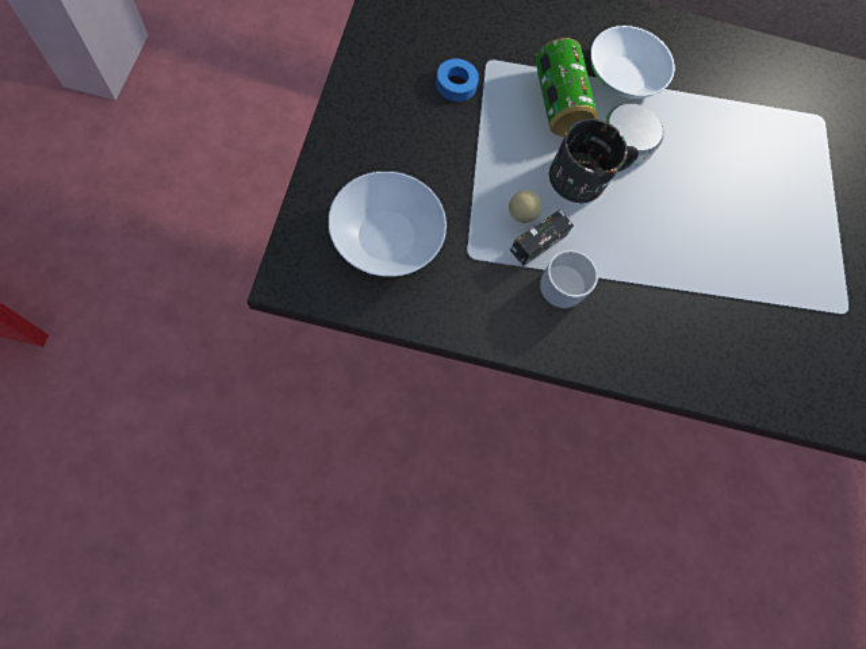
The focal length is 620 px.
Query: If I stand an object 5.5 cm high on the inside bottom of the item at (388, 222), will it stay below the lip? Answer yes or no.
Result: no
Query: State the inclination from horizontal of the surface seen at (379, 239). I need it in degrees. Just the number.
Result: 0
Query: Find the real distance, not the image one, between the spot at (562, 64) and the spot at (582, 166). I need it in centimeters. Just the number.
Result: 17.2
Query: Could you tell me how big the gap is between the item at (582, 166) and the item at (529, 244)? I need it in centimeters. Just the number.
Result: 4.0
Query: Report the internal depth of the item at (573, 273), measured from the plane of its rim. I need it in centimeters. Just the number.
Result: 3.8
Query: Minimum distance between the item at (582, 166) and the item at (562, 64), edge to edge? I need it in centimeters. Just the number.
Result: 2.3
